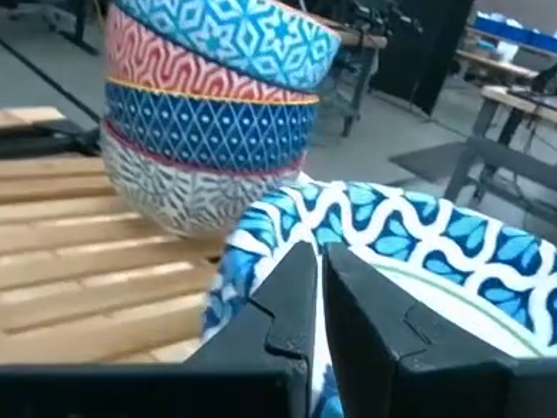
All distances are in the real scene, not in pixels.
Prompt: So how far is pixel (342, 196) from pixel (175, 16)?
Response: 116 millimeters

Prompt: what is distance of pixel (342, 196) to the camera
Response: 231 millimeters

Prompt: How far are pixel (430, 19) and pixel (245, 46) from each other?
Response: 4307 millimeters

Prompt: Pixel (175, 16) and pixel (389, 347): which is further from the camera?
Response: pixel (175, 16)

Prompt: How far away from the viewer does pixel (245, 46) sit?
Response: 214 millimeters

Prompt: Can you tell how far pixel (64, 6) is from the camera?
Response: 4362 millimeters

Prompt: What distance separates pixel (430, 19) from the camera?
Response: 3983 millimeters

